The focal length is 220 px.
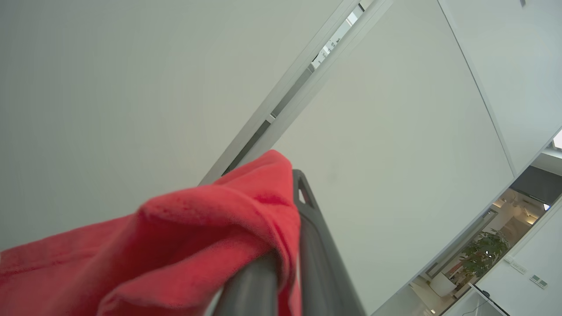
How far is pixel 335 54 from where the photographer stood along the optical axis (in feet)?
1.653

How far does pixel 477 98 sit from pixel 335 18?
588mm

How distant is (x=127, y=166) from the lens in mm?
486

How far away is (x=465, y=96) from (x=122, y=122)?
38.08 inches

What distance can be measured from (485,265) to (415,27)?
4704 millimetres

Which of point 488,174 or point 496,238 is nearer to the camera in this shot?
point 488,174

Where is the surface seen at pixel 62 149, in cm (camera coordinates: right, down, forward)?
(-46.0, -1.8, 43.5)

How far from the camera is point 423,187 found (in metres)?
0.782

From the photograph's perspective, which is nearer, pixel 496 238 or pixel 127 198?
pixel 127 198

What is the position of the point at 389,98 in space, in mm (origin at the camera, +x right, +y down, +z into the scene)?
(304, -165, 598)

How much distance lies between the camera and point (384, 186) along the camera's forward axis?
2.377ft

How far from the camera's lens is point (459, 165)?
0.798 metres

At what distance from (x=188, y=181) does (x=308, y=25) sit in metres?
0.465

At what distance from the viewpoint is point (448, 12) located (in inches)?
21.54

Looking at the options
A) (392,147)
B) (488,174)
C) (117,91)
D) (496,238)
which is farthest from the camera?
(496,238)

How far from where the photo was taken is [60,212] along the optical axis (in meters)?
0.481

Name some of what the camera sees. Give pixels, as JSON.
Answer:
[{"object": "red clothing", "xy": [198, 237]}]

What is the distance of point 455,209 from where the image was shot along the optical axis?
0.901 meters
